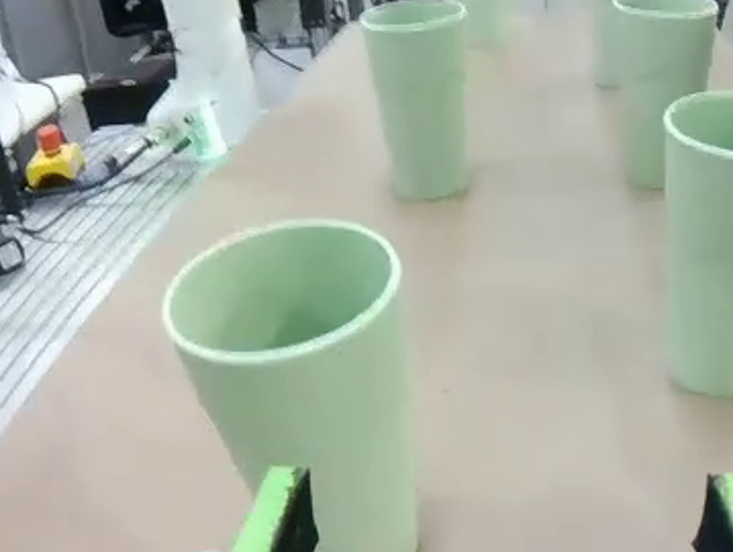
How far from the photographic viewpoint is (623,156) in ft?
2.058

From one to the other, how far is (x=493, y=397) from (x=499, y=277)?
128mm

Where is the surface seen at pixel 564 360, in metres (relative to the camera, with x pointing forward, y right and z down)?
(0.449, 0.125, 0.054)

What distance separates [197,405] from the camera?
0.469m

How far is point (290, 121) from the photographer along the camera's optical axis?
0.861 meters

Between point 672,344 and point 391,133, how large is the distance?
317 mm

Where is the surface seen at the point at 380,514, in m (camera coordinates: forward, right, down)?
(0.300, 0.005, 0.101)

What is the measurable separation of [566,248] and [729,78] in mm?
471

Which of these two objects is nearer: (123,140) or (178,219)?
(178,219)

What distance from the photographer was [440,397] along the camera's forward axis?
0.440 metres

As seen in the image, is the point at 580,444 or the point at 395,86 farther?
the point at 395,86

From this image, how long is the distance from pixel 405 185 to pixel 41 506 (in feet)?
1.322

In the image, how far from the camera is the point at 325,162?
29.45 inches

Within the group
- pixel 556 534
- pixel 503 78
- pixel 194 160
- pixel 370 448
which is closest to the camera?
pixel 370 448

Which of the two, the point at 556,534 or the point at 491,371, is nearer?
the point at 556,534

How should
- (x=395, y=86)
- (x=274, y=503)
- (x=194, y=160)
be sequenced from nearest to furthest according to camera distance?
(x=274, y=503)
(x=395, y=86)
(x=194, y=160)

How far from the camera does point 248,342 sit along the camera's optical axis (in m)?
0.318

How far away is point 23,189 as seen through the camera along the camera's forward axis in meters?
1.156

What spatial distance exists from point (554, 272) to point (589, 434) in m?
0.164

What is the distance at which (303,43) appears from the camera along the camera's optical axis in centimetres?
275.8

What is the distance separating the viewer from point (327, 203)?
674 mm

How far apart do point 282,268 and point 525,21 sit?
94.8 cm

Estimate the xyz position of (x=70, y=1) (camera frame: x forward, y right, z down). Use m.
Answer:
(4.001, -1.829, -1.640)
